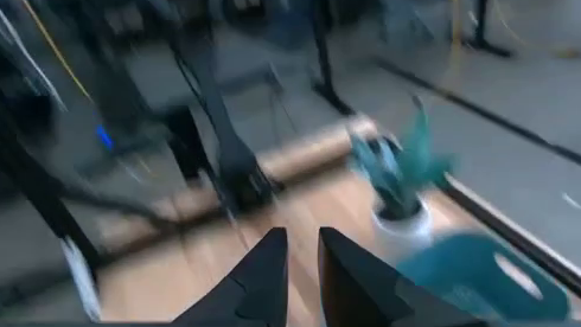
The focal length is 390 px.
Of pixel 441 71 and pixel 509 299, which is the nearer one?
pixel 509 299

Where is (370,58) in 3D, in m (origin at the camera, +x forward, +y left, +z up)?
(3.676, -0.742, 0.978)

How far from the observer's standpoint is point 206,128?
0.80 meters

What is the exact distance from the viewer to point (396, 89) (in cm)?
309.2

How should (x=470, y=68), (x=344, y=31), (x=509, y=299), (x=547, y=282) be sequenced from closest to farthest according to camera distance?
1. (x=547, y=282)
2. (x=509, y=299)
3. (x=470, y=68)
4. (x=344, y=31)

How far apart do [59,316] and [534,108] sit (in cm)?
273.7

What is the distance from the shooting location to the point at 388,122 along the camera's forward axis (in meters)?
2.73

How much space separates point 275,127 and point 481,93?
4.879ft

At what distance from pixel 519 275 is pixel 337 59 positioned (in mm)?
3457

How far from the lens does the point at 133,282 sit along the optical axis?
0.76m

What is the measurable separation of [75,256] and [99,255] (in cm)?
8.1

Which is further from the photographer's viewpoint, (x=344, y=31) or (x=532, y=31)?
(x=344, y=31)

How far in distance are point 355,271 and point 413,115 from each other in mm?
2797

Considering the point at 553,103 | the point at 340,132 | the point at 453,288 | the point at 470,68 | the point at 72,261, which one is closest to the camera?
the point at 453,288

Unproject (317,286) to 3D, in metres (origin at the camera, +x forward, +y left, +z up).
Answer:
(0.676, -0.046, -0.217)

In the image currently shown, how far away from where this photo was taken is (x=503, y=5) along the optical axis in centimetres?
391.1

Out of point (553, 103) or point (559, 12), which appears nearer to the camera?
point (553, 103)

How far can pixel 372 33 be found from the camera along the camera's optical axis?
13.584 ft

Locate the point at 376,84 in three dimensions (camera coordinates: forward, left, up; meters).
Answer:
(3.241, -0.704, 0.648)

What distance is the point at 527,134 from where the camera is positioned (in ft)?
7.56

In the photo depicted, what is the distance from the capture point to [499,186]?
6.567 feet

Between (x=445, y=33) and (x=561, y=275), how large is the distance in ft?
11.85

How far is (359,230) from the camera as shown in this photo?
764 millimetres
